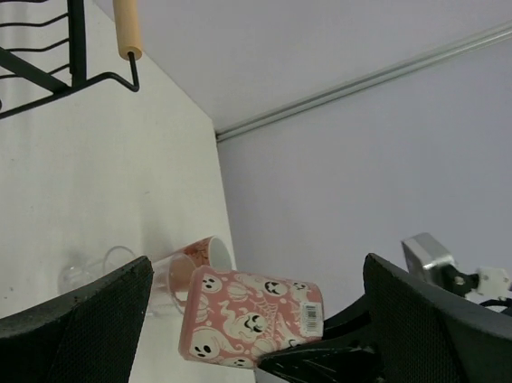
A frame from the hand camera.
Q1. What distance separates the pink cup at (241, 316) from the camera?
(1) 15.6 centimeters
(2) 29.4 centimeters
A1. (2)

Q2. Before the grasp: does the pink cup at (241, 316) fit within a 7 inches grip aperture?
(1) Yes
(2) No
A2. (1)

